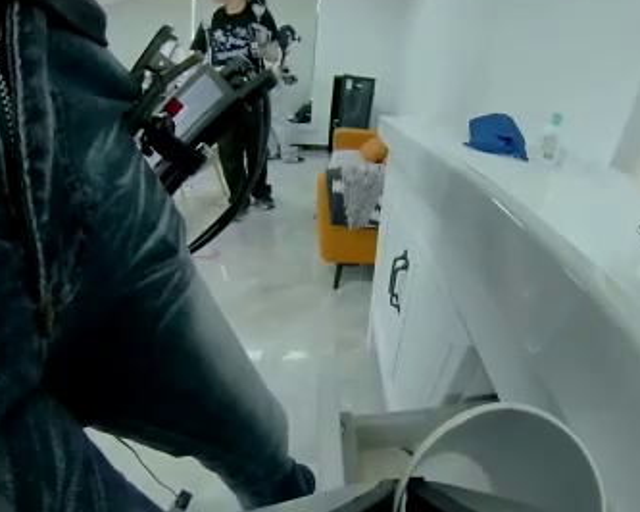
<question>Compute the depth of the drawer seen at (366, 420) in camera coordinates.</question>
<answer>25.7 centimetres</answer>
<question>Which is closer: the spot at pixel (575, 295), the spot at pixel (387, 324)?</question>
<answer>the spot at pixel (575, 295)</answer>
<question>At what distance from the camera does the white cup seen at (542, 460) appear?</question>
<answer>7.5 centimetres</answer>
<question>Which is farther from the spot the photo was taken from, the spot at pixel (458, 197) or the spot at pixel (544, 179)?</question>
<answer>the spot at pixel (544, 179)</answer>
<question>Depth estimate for the spot at pixel (329, 93), please.</question>
<answer>392.0 centimetres</answer>
<question>What's the spatial distance between the drawer seen at (366, 420) and the white cup seen at (542, 460)?</question>
<answer>20.6 centimetres</answer>
